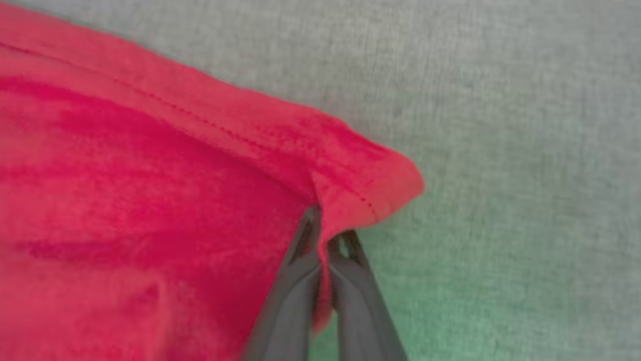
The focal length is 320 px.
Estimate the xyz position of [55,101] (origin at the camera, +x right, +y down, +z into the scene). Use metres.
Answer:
(-0.088, -0.026, 0.105)

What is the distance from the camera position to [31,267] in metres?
0.105

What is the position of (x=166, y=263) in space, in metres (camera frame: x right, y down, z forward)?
(-0.049, 0.026, 0.106)

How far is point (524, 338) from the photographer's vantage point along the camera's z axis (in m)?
0.114

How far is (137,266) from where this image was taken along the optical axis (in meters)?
0.106

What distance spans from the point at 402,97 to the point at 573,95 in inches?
2.55

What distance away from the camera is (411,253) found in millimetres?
113

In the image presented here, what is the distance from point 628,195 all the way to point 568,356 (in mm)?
61

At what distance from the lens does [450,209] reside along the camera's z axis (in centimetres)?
11.5

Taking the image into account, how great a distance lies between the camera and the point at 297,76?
0.117 metres

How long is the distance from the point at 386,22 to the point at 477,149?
58 mm

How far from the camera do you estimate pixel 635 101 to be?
118 millimetres

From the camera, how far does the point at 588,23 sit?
4.72 inches

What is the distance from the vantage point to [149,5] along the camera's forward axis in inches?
4.59

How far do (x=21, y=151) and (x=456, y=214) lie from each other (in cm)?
14.9

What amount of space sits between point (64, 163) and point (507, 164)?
0.153 m

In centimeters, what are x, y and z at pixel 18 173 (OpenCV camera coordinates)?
(-10.0, -0.2, 10.5)

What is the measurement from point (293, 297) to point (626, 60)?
0.498 ft
